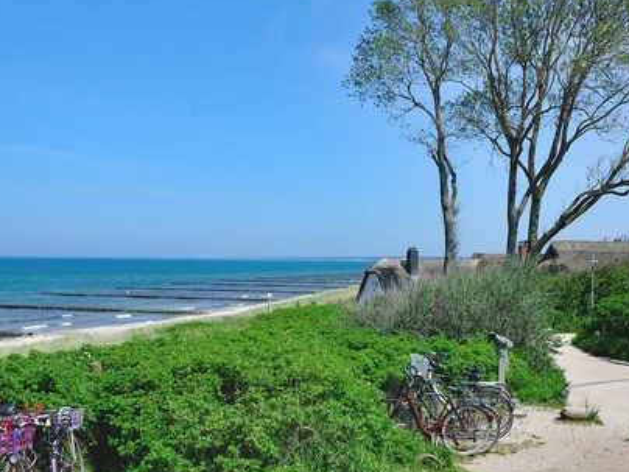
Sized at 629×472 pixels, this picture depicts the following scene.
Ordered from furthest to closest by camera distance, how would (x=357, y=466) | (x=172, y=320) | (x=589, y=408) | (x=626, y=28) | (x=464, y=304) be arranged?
1. (x=172, y=320)
2. (x=626, y=28)
3. (x=464, y=304)
4. (x=589, y=408)
5. (x=357, y=466)

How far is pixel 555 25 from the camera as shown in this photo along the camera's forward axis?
23.8 metres

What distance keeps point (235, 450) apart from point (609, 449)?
4.86m

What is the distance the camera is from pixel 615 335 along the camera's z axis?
708 inches

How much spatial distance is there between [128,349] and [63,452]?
2.76 metres

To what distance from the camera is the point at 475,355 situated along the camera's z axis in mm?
10947

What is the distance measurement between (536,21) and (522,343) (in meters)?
13.6

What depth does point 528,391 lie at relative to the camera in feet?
39.3

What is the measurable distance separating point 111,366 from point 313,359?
8.07 feet

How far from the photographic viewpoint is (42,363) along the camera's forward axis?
8.41 metres

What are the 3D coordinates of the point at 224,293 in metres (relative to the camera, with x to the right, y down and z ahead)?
(-8.77, 5.63, 78.37)

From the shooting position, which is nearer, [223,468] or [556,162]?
[223,468]

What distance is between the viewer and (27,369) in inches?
315

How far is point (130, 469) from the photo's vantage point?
722 cm

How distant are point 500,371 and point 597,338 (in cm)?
900

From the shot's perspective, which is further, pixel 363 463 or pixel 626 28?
pixel 626 28

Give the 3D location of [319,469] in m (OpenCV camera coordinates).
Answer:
(0.05, 1.91, 6.57)

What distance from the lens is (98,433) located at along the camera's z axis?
26.3 feet

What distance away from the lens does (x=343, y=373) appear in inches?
305

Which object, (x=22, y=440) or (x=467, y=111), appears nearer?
(x=22, y=440)

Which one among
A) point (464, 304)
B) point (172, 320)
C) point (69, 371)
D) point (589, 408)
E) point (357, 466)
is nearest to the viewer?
point (357, 466)

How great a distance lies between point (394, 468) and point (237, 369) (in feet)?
5.94

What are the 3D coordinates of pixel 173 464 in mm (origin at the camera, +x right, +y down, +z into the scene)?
(-1169, 1901, 6717)
